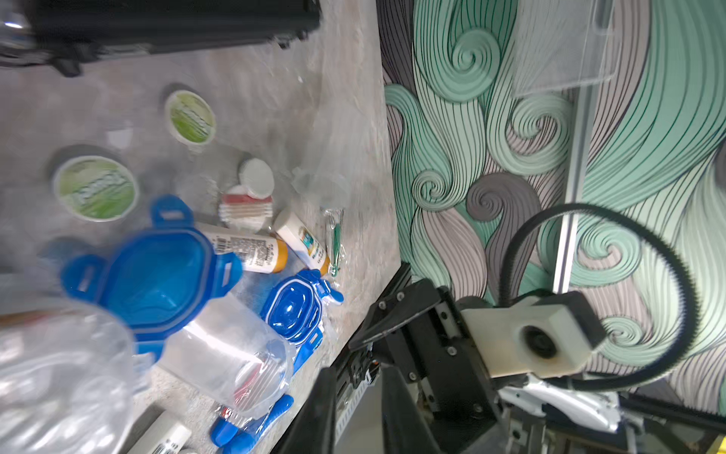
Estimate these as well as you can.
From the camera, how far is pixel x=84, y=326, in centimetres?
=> 9.4 cm.
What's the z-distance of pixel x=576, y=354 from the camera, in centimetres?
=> 14.3 cm.
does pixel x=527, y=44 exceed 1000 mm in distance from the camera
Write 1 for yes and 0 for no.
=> 0
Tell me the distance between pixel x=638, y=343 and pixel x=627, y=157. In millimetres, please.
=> 441 mm.
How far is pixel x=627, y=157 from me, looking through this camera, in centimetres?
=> 54.0 cm.
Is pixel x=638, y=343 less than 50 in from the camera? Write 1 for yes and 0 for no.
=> 1
